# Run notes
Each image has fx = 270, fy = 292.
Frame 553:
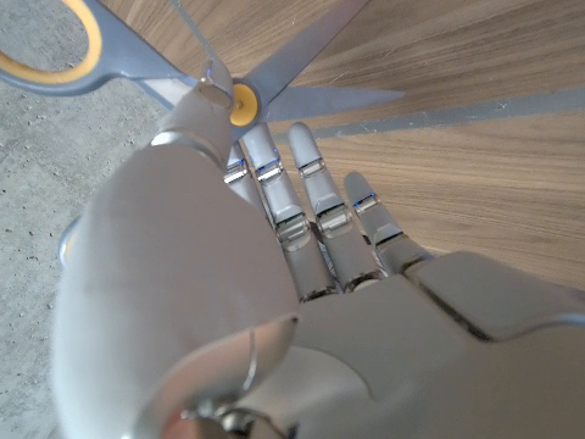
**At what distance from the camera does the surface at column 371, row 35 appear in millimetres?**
About 261 millimetres

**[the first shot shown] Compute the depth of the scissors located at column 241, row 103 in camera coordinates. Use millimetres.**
About 125 millimetres

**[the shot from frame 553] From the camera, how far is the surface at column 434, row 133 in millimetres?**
About 305 millimetres

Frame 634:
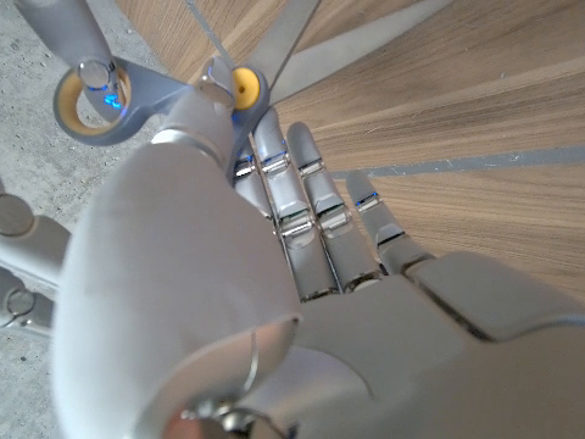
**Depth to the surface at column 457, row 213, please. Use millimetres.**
About 400 millimetres

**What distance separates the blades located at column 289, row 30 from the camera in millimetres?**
About 133 millimetres

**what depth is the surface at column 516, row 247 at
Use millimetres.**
About 381 millimetres

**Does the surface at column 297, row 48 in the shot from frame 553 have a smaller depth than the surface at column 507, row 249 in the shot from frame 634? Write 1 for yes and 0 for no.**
1

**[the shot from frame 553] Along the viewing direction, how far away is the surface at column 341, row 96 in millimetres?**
About 145 millimetres

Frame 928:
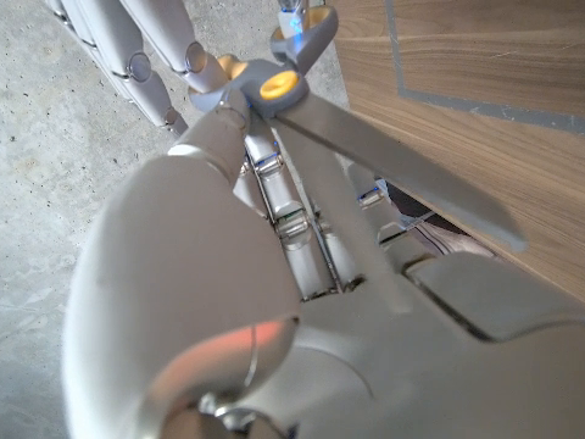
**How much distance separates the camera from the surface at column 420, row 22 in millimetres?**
About 428 millimetres

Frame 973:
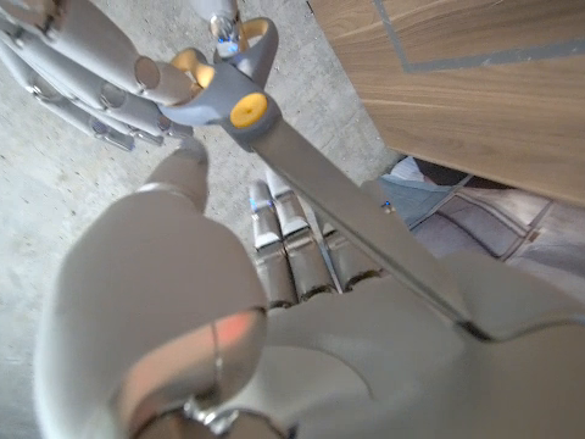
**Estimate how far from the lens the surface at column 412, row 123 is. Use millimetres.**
About 665 millimetres

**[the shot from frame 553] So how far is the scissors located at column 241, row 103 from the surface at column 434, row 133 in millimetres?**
About 253 millimetres

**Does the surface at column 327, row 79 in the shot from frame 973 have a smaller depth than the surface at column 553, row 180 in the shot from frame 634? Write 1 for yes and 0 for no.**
0

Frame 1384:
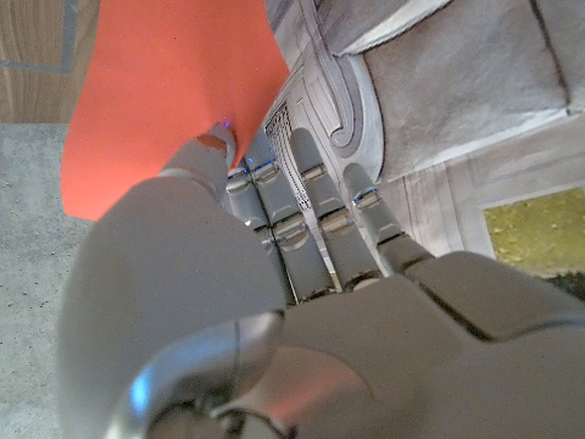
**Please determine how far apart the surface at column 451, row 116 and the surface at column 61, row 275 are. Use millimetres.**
About 841 millimetres

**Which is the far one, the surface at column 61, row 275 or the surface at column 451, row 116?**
The surface at column 61, row 275

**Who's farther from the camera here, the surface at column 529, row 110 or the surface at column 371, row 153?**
The surface at column 371, row 153

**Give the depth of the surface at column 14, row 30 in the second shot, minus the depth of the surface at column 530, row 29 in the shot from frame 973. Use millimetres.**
95 millimetres

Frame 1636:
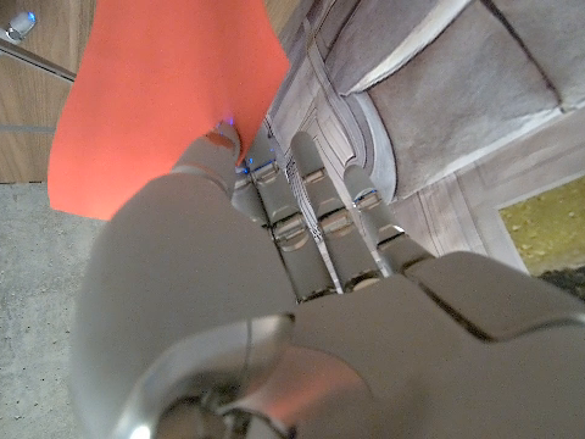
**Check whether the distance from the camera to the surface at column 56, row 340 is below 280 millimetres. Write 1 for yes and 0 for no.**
0

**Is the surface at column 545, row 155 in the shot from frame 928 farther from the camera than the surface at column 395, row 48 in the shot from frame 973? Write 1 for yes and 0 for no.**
0

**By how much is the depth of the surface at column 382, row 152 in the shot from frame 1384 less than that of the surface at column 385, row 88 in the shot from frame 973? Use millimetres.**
238 millimetres

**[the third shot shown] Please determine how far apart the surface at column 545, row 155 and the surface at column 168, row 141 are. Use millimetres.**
About 680 millimetres

